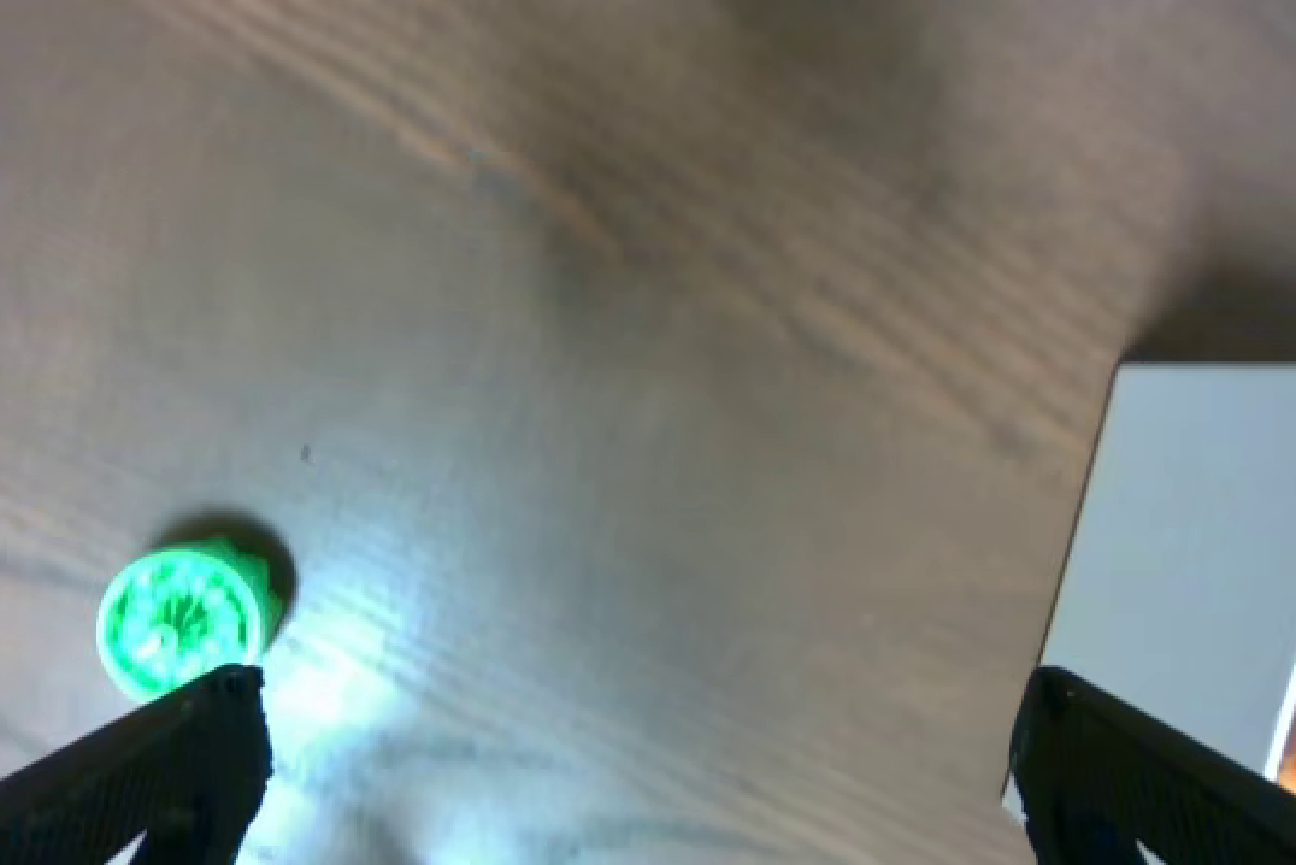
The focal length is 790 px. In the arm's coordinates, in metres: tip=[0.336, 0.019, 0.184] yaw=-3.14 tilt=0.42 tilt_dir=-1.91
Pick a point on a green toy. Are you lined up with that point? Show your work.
Green toy: at (186, 608)
Where the gripper would land: (549, 492)
Gap right in the picture ≈ -0.118 m
Gap up in the picture ≈ -0.035 m
Picture right, in the arm's axes = (cos(yaw), sin(yaw)) = (cos(-3.14), sin(-3.14)) = (-1.000, -0.002)
Picture up, in the arm's axes = (-sin(yaw), cos(yaw)) = (0.002, -1.000)
Move = gap right × picture right + gap up × picture up = -0.118 × (-1.000, -0.002) + (-0.035) × (0.002, -1.000) = (0.118, 0.035) m
Goal = tip + move = (0.336, 0.019) + (0.118, 0.035) = (0.454, 0.054) m
Distance to move = √(0.118² + 0.035²) = 0.123 m
Lined up (within 0.02 m)? 0.123 ≥ 0.02, so no
